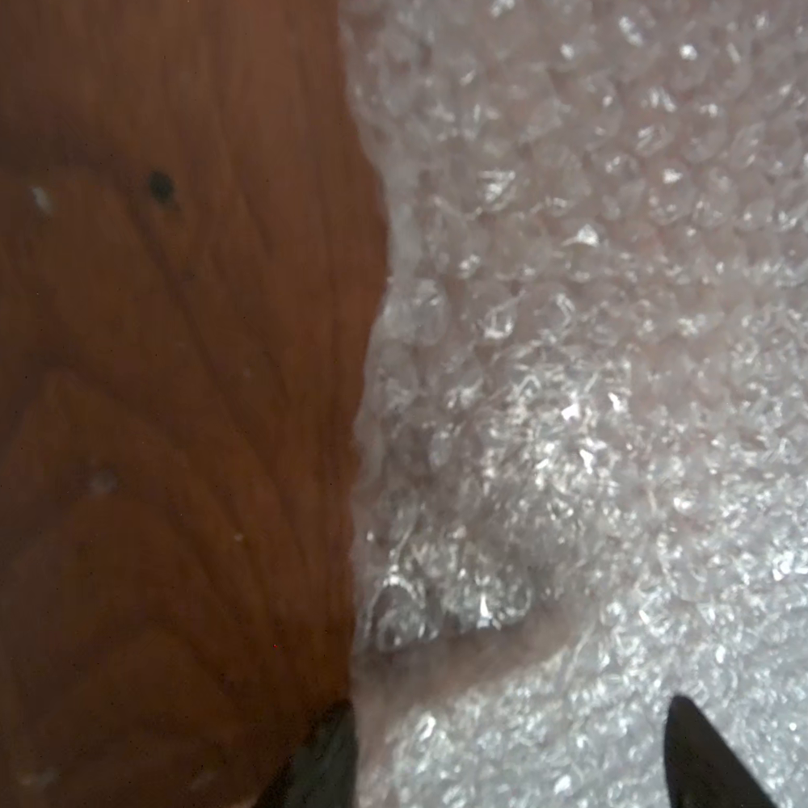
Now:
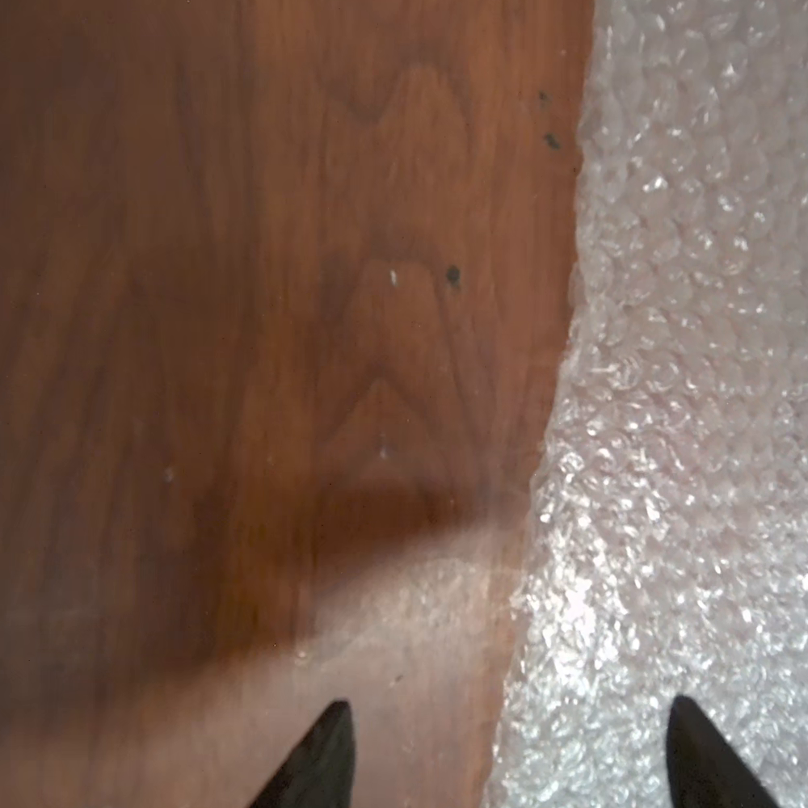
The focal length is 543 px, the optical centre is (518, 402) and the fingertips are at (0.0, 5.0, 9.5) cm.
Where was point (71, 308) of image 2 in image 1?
out of view
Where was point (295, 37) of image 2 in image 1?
out of view
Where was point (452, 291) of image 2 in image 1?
[164, 214]
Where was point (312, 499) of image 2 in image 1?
out of view
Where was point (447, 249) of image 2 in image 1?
[137, 141]
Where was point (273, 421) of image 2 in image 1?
out of view
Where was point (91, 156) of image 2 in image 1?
out of view
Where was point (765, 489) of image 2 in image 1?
[724, 455]
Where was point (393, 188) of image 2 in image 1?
out of view
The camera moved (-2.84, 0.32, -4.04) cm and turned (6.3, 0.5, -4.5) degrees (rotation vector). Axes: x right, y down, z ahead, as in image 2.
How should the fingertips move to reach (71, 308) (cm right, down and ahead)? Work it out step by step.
Same point in image 1: out of view, so can't triangulate
Depth by eye ≈ 8.3 cm
Right of the camera = (x − centre x) × depth / focal length = (71 − 518) × 8.3 / 543 = -6.8 cm
Down from the camera = (y − centre y) × depth / focal length = (308 − 402) × 8.3 / 543 = -1.4 cm
From the fingertips = (right, down, depth) − fingertips = (-6.8, -1.4, 8.3) − (0.0, 5.0, 9.5) = (-6.8, -6.4, -1.2) cm
Would the fingertips close on that exact spot? no
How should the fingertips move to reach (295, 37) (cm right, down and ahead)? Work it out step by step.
Same point in image 1: out of view, so can't triangulate
Depth by eye ≈ 8.8 cm
Right of the camera ≈ -3.6 cm
Down from the camera ≈ -5.6 cm
From the fingertips = (right, down, depth) − fingertips = (-3.6, -5.6, 8.8) − (0.0, 5.0, 9.5) = (-3.6, -10.6, -0.7) cm
Would the fingertips close on that exact spot? no
